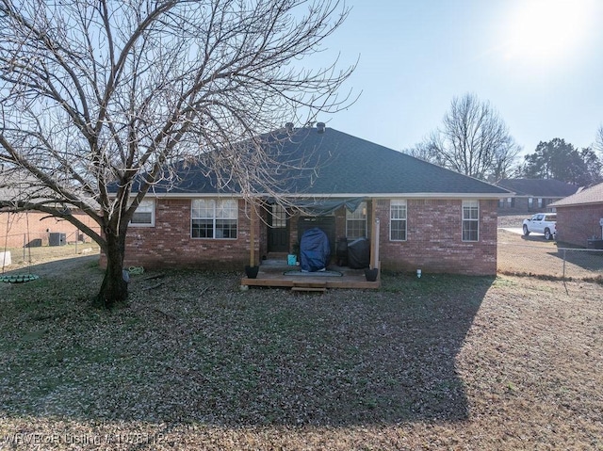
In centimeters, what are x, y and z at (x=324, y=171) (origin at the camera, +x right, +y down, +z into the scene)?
(79, -184, 1142)

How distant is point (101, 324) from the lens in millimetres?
6031

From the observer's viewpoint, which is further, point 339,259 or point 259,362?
point 339,259

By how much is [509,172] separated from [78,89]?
145ft

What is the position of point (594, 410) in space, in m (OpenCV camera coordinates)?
(3.21, 2.03, 3.65)

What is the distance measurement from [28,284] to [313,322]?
8117mm

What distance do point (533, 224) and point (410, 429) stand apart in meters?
25.1

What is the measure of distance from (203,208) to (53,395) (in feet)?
25.9

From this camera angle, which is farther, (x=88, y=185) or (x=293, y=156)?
(x=293, y=156)

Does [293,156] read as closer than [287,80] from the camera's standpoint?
No

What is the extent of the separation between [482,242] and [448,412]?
822cm

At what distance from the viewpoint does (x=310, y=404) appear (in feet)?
12.0

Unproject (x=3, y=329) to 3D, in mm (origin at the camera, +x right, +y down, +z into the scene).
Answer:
(-5186, 1802, 5812)

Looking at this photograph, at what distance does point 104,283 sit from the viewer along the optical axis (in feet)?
22.5

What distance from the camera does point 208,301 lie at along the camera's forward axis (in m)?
7.62

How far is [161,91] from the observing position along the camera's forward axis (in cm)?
522

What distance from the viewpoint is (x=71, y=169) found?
4.67 meters

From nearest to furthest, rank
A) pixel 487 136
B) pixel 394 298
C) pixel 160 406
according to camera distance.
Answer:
1. pixel 160 406
2. pixel 394 298
3. pixel 487 136

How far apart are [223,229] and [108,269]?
4635 mm

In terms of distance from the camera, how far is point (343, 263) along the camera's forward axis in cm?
1078

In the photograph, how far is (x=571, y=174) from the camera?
4828 cm

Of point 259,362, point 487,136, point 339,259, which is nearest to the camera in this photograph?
point 259,362

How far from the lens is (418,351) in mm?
5094
